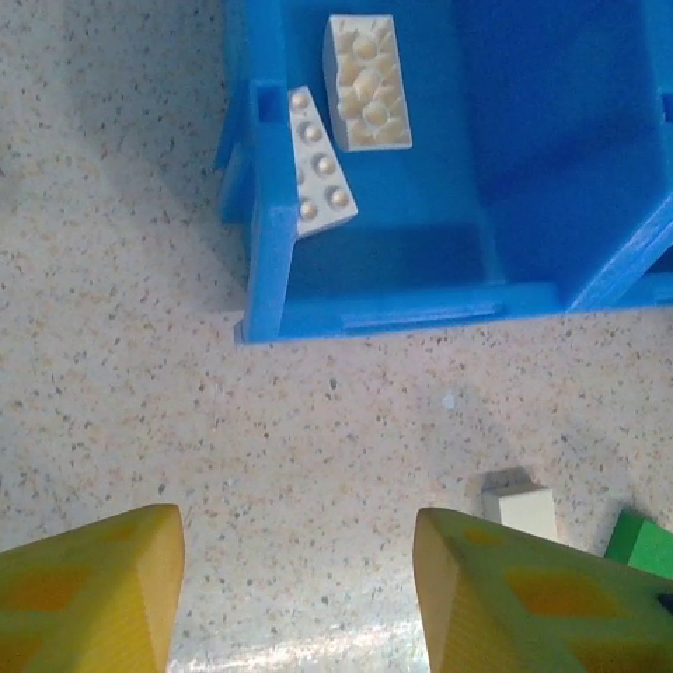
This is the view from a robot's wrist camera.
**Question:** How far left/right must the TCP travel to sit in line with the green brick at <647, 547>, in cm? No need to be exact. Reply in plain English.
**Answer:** Centering the tool tip on the green brick at <647, 547> calls for a sideways translation of 19 centimetres right.

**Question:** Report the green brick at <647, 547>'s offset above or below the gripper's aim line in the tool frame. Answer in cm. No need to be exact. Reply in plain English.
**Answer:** The up/down move of the end effector in its own frame that lines it up with the green brick at <647, 547> is 16 centimetres down.

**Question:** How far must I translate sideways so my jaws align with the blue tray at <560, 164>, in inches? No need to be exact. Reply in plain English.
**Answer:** The lateral move that lines the hand up with the blue tray at <560, 164> is 4 inches right.

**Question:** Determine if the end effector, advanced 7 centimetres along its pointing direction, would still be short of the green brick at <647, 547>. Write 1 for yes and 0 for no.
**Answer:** 1

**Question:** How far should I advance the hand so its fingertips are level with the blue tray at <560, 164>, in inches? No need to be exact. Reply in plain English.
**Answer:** Depth-wise, along the approach, the blue tray at <560, 164> lies in front of the fingers by 7 inches.

